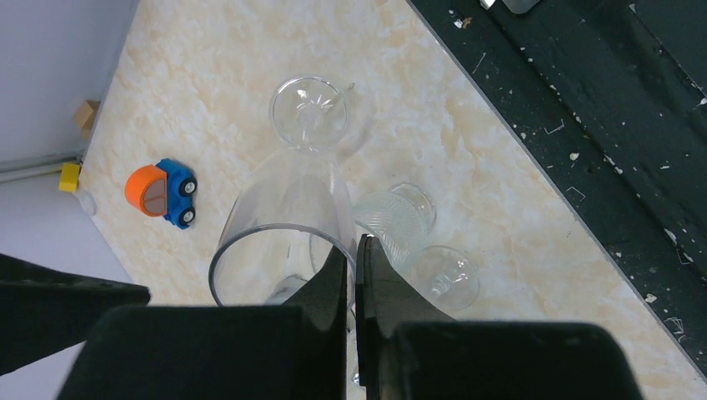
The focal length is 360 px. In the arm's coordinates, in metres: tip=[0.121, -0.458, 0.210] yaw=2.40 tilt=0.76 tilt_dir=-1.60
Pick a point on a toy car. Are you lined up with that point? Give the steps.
Toy car: at (160, 185)
Spot straight below the gripper: (480, 162)
Offset right in the image: about -0.386 m
Offset up in the image: about -0.063 m
Image right, in the arm's axes = (cos(yaw), sin(yaw)) = (cos(2.40), sin(2.40)) = (-0.737, 0.675)
Image up, in the arm's axes = (-sin(yaw), cos(yaw)) = (-0.675, -0.737)
Move = offset right * image right + offset up * image up = -0.386 * (-0.737, 0.675) + (-0.063) * (-0.675, -0.737) = (0.327, -0.214) m
New position = tip + move = (0.121, -0.458) + (0.327, -0.214) = (0.448, -0.672) m
Distance to move = sqrt(0.327^2 + (-0.214)^2) = 0.391 m
Lined up (within 0.02 m)? 0.391 >= 0.02, so no
